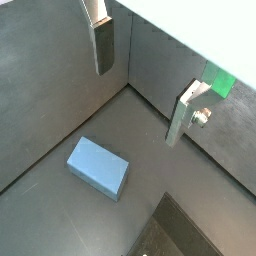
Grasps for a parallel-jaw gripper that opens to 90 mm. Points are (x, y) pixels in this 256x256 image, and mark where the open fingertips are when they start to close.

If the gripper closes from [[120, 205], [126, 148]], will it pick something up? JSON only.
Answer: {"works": false, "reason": "off_balance"}

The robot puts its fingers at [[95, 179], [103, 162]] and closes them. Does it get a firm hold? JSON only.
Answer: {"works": false, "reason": "too_narrow"}

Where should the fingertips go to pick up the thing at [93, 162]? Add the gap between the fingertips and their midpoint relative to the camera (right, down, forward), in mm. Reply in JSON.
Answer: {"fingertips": [[93, 200], [103, 145]], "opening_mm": 87, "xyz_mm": [-49, 59, 297]}

